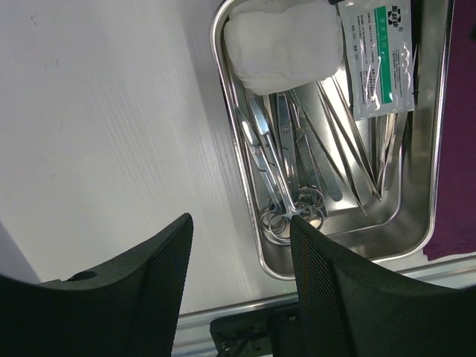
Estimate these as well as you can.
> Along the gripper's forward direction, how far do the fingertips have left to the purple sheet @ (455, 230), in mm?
80 millimetres
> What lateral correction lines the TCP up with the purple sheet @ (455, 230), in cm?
right by 23.0 centimetres
